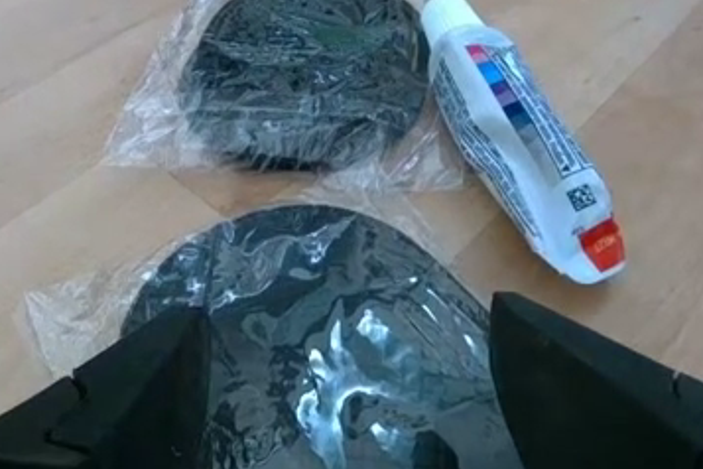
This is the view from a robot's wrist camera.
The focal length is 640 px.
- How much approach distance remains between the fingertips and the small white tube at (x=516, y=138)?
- 2 inches.
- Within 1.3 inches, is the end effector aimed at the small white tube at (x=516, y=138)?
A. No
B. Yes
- A. No
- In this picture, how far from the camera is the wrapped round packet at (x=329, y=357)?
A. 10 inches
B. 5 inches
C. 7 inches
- B. 5 inches
